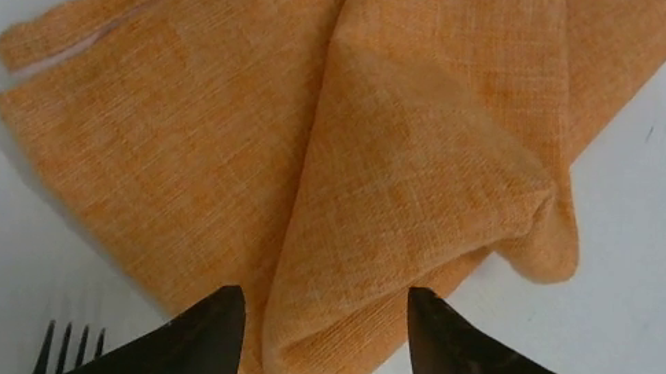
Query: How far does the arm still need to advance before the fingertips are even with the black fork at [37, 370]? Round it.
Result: The black fork at [37, 370] is 1 cm ahead.
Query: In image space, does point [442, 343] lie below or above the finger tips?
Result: Point [442, 343] appears below the finger tips in the photo.
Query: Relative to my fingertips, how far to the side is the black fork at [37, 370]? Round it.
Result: Around 12 cm to the left.
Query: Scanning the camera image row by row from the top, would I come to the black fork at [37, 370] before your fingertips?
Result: No.
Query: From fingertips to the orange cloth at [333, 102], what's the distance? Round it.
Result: That's about 11 cm.
